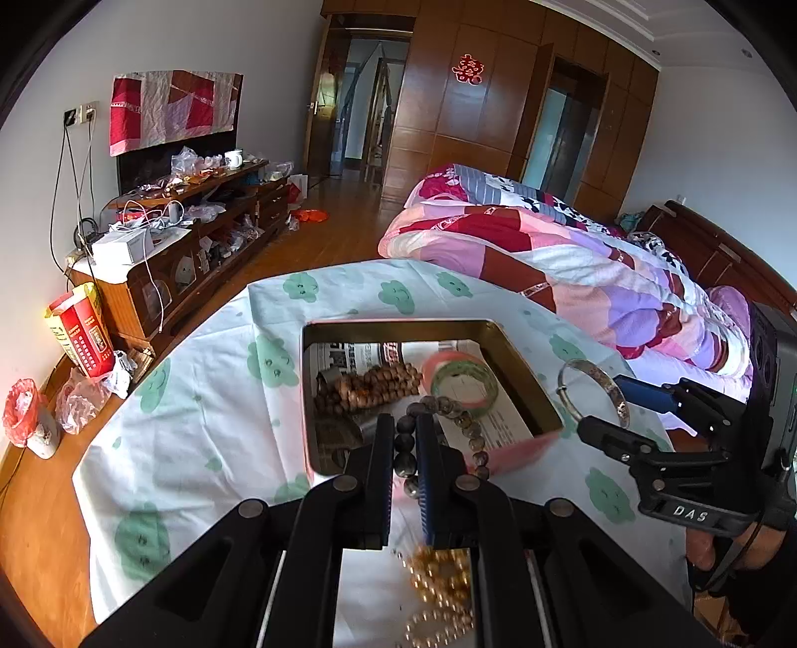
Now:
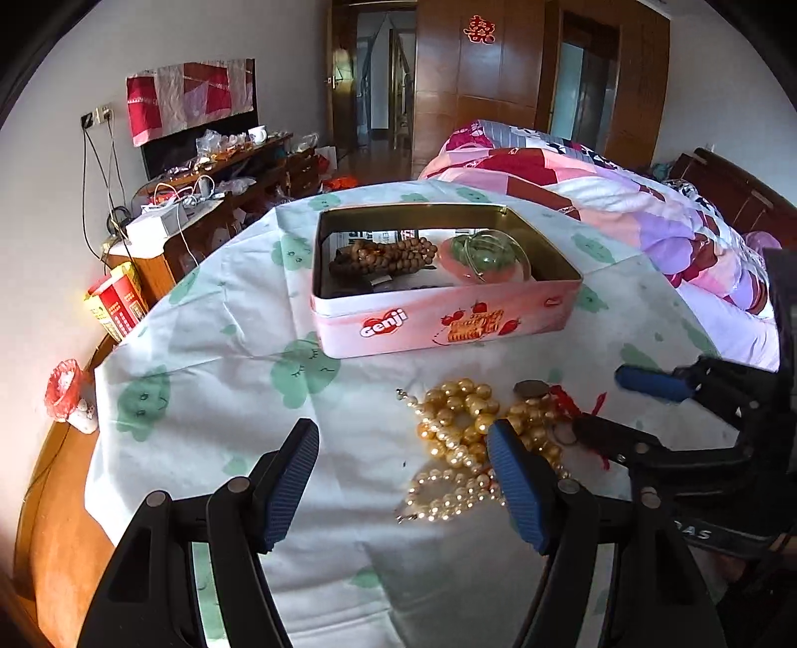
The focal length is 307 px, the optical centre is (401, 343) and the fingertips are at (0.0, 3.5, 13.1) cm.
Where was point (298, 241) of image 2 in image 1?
[275, 344]
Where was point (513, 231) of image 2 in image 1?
[496, 344]
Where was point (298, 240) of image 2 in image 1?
[274, 342]
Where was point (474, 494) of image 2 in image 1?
[459, 629]
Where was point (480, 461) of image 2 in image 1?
[463, 604]
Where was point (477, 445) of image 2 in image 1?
[461, 592]
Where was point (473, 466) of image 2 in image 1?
[457, 609]
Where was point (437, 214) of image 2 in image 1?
[421, 328]
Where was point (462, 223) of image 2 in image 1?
[446, 335]
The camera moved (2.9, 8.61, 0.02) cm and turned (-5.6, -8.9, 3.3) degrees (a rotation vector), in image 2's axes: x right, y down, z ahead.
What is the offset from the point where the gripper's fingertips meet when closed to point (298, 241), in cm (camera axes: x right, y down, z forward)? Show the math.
Same point in image 1: (275, 344)
Lens distortion: too large to triangulate
Estimated depth ≈ 29.9 cm
Right of the camera ≈ -10.9 cm
Down from the camera ≈ -10.8 cm
From the fingertips = (right, down, depth) - fingertips = (-10.9, -10.8, 29.9) - (0.0, 3.5, 13.1) = (-10.9, -14.3, 16.8) cm
Is that point where the fingertips would close? no
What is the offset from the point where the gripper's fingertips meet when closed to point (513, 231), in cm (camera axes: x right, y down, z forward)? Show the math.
Same point in image 1: (496, 344)
Lens distortion: too large to triangulate
Estimated depth ≈ 29.2 cm
Right of the camera ≈ 11.7 cm
Down from the camera ≈ -11.7 cm
From the fingertips = (right, down, depth) - fingertips = (11.7, -11.7, 29.2) - (0.0, 3.5, 13.1) = (11.7, -15.2, 16.1) cm
Is that point where the fingertips would close? no
